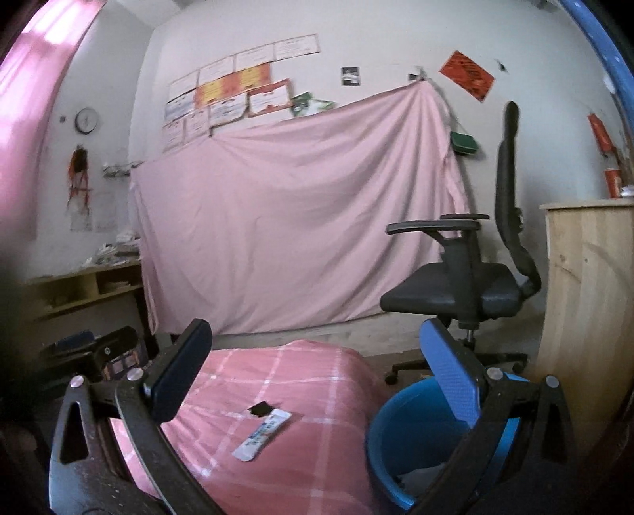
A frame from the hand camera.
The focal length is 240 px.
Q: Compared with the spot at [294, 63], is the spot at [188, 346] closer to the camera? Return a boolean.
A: true
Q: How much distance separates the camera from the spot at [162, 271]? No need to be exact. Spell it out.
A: one hundred twenty-seven centimetres
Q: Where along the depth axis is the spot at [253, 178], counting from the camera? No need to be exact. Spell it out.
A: one hundred twenty-two centimetres
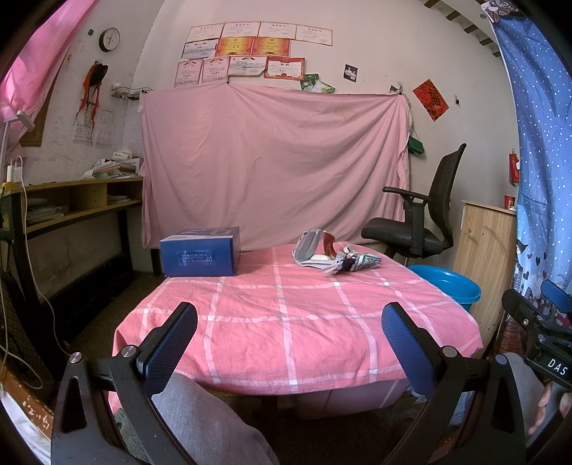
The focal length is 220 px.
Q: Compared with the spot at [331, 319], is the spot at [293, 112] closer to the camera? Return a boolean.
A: false
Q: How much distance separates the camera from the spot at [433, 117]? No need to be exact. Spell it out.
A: one hundred thirty-four centimetres
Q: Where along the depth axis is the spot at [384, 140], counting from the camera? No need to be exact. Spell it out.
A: one hundred thirty-four centimetres
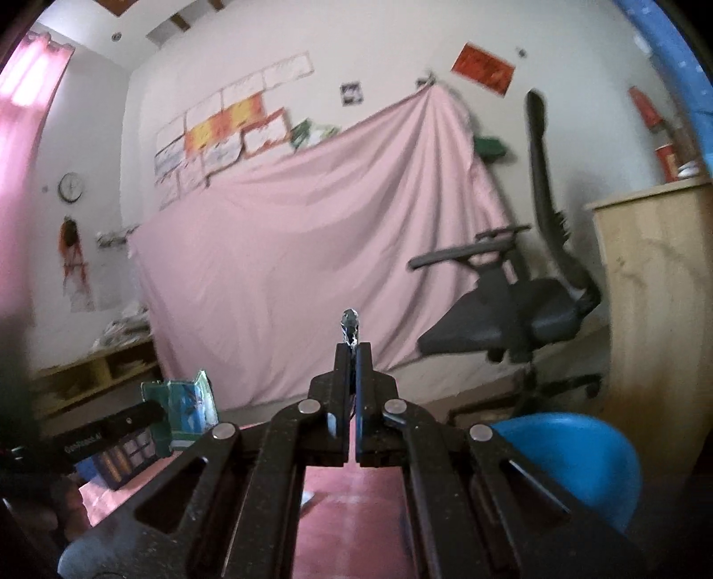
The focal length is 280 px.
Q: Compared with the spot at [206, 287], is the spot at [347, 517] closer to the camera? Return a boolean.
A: true
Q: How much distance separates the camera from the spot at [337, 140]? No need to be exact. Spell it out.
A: one hundred fifteen centimetres
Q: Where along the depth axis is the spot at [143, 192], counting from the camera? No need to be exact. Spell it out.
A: one hundred thirty-five centimetres
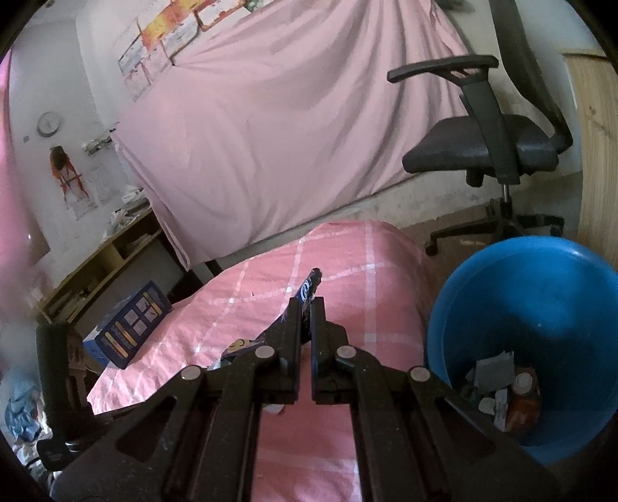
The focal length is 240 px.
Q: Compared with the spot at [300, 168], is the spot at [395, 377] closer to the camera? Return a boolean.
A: true
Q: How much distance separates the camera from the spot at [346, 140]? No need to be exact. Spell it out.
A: ninety-seven centimetres
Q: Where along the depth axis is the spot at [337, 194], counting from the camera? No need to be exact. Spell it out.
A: one hundred twelve centimetres
